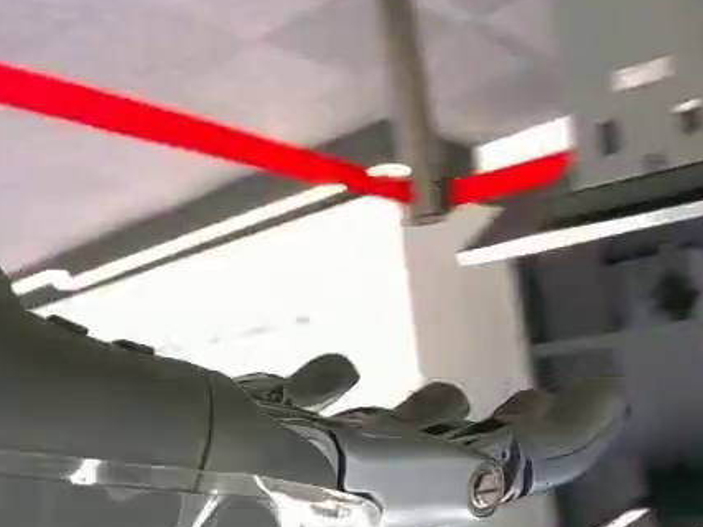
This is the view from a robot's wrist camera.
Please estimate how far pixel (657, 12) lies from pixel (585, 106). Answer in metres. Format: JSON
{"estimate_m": 0.150}
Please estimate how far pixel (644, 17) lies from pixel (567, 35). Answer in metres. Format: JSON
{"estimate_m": 0.104}
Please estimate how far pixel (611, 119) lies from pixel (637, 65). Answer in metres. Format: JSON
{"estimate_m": 0.078}
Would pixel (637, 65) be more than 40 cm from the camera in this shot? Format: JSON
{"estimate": true}
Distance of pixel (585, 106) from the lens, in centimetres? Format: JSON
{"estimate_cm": 89.6}
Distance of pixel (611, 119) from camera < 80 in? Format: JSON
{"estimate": true}
